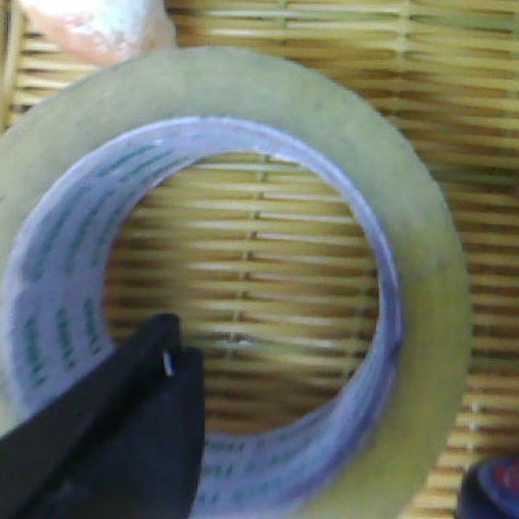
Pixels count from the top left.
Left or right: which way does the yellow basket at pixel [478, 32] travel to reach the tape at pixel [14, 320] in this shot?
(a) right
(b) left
b
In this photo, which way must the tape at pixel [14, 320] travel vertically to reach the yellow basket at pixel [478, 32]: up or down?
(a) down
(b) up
b
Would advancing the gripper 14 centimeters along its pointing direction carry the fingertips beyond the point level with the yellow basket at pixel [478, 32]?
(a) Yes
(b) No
a
